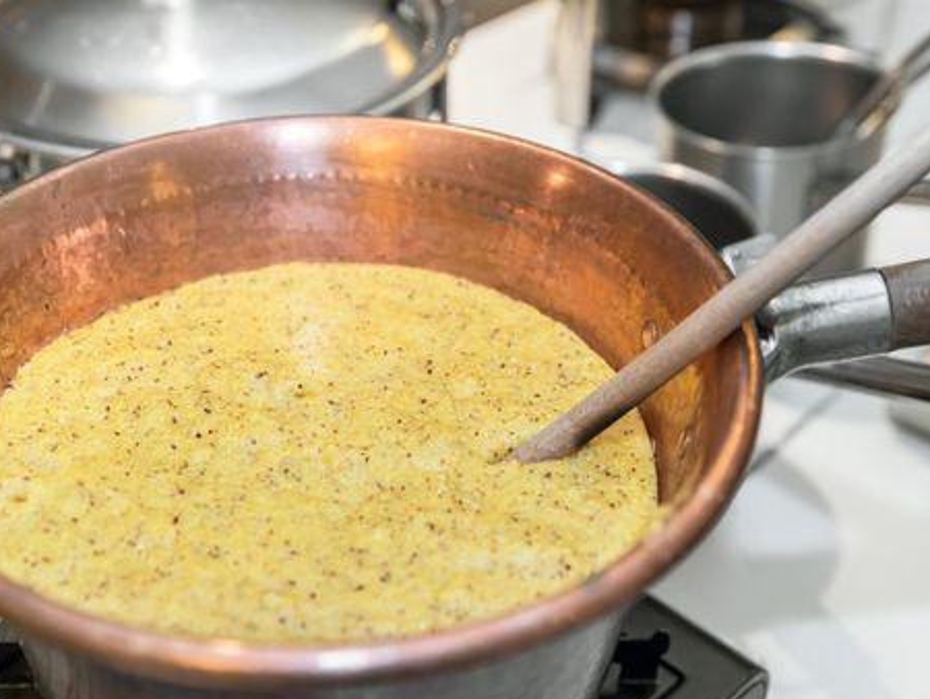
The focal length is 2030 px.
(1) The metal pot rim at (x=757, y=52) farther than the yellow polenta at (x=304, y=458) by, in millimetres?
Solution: 483
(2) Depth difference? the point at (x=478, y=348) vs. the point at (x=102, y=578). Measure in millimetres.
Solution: 119
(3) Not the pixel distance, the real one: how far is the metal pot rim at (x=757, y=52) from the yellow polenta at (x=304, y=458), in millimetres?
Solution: 581
